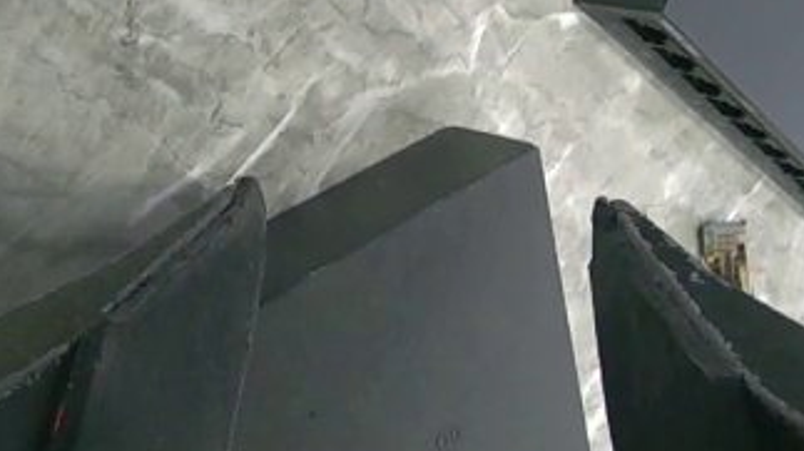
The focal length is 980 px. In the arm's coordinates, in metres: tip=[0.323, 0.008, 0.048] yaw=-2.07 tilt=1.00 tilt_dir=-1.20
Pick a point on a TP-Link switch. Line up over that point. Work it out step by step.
TP-Link switch: pixel (392, 414)
Spot straight below the gripper: (278, 167)
Error right in the image ≈ 0.005 m
Error up in the image ≈ -0.040 m
Image right, in the arm's axes = (cos(yaw), sin(yaw)) = (cos(-2.07), sin(-2.07)) = (-0.479, -0.878)
Image up, in the arm's axes = (-sin(yaw), cos(yaw)) = (0.878, -0.479)
Move = error right · image right + error up · image up = 0.005 · (-0.479, -0.878) + (-0.040) · (0.878, -0.479) = (-0.038, 0.015) m
Goal = tip + move = (0.323, 0.008) + (-0.038, 0.015) = (0.285, 0.023) m
Length of the move = √((-0.038)² + 0.015²) = 0.041 m
Lined up before moving (within 0.02 m)? 0.041 ≥ 0.02, so no
